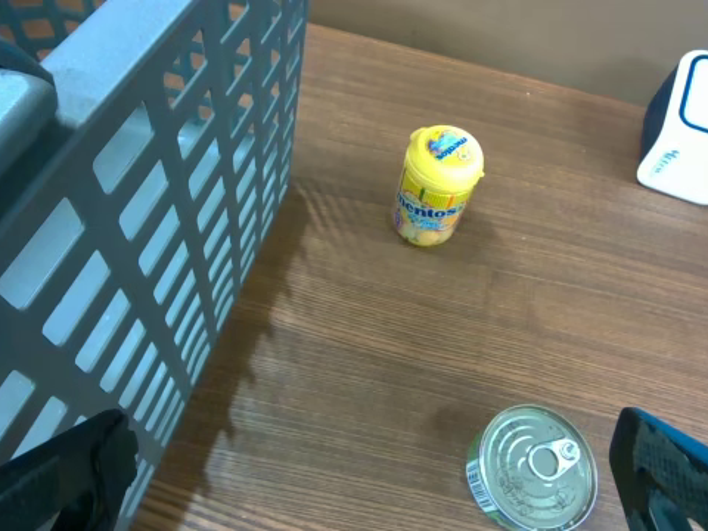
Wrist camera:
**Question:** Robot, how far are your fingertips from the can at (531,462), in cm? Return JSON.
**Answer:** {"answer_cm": 24.0}

